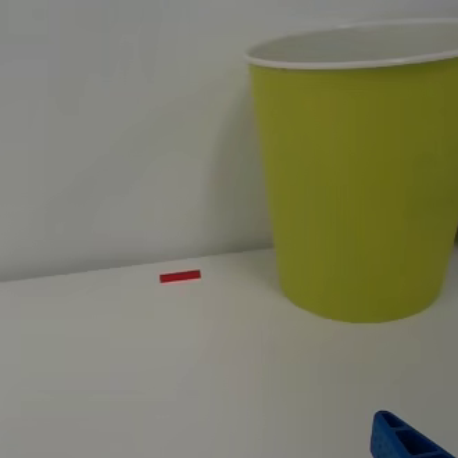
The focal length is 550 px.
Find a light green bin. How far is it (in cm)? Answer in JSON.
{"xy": [367, 176], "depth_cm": 40.9}
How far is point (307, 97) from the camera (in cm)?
39.3
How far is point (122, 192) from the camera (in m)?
0.613
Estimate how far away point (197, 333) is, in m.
0.507
